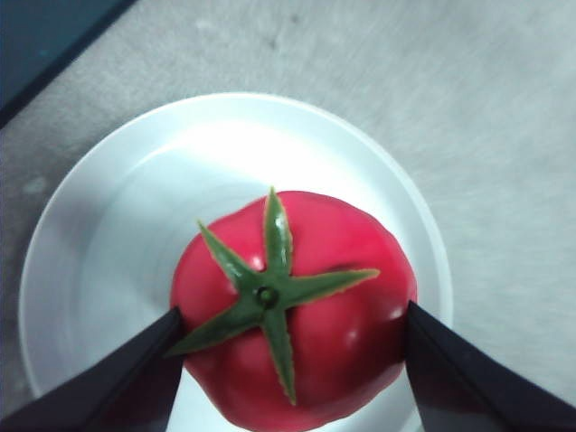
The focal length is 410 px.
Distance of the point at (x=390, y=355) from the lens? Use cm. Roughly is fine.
10 cm
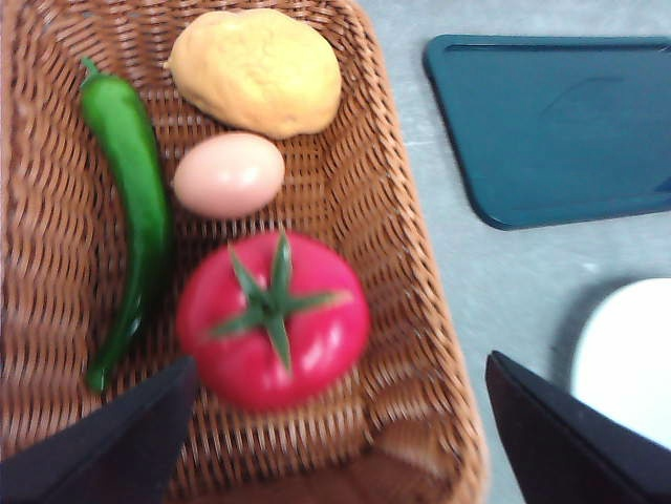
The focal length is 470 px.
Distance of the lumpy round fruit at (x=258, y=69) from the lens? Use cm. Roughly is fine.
25 cm
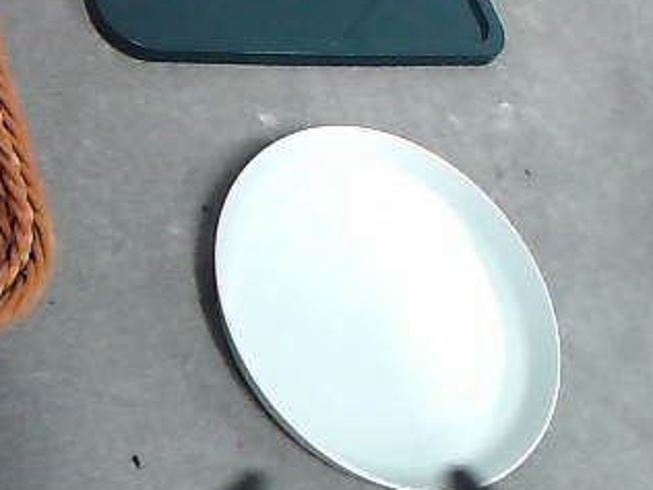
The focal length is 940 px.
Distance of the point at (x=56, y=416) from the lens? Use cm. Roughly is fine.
35 cm
